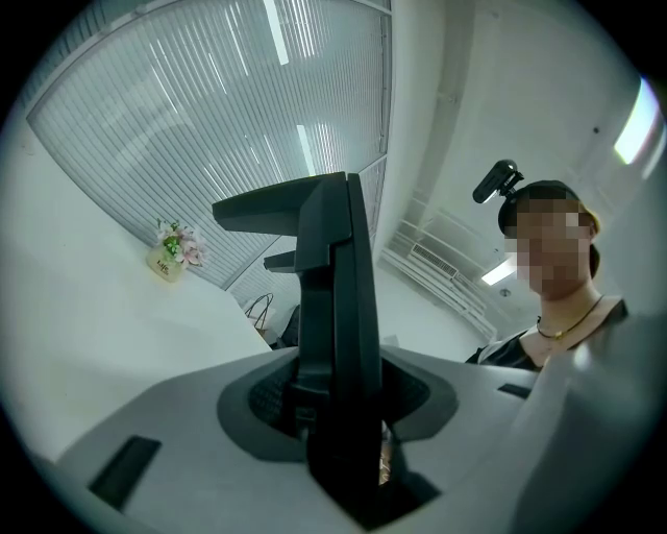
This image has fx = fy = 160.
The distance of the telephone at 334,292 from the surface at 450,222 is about 2.8 metres.
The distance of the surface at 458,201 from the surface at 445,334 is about 2.3 metres.
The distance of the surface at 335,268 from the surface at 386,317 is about 2.9 metres.
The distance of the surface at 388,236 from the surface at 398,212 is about 0.5 metres.
